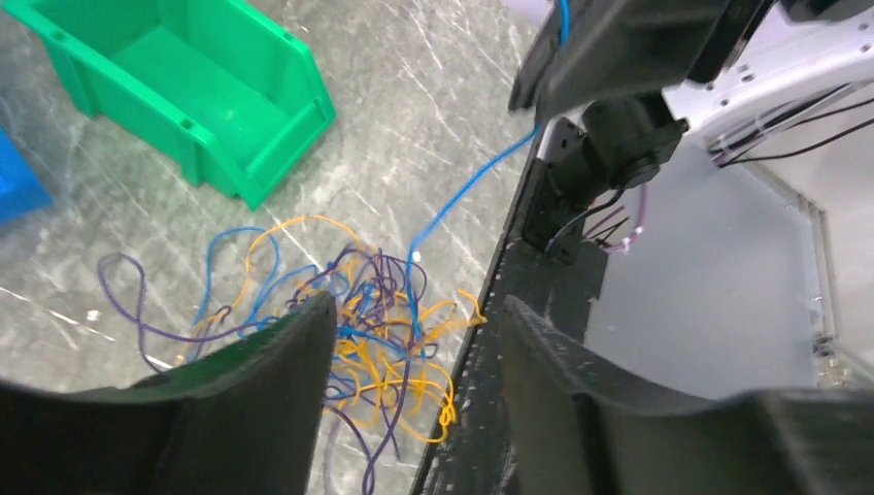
Q: In the frame, is the blue bin @ [23, 193] left or right of the gripper jaws?
A: Left.
Q: Compared with the blue bin @ [23, 193], which side is the green bin @ [187, 67] on in the image, left or right?
A: Right.
Q: Relative to the photo, should the green bin @ [187, 67] be pushed down or up so it arrives at the blue bin @ [23, 193]?
A: Down.
Q: In camera depth, does carrying the blue bin @ [23, 193] to the green bin @ [187, 67] take it farther from the lens or closer to the lens?
A: Farther.
